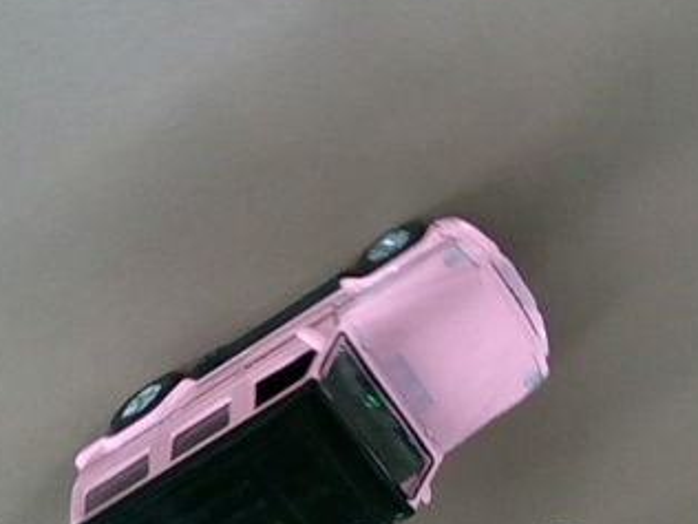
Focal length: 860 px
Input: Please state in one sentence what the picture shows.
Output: The picture shows a pink toy vehicle with a black roof, seen from above on a plain surface.
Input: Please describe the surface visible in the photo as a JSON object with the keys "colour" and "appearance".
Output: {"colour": "greyish brown", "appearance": "plain and smooth"}
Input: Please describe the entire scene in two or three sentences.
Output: A pink toy vehicle resembling a jeep rests on a plain, greyish-brown surface, with part of it cut off by the lower edge of the image. It has a black roof, dark windows and black tyres with silver-coloured wheels. The rest of the surface is empty apart from soft shadows.
Input: Let me know whether the jeep at pixel [308, 432] is farther from the camera than 19 inches. Write 1 for yes and 0 for no.
Output: 0
Input: What is the true 3D distance from point [45, 500] to the jeep at pixel [308, 432]? (in inches) Just the number.
Output: 4.0
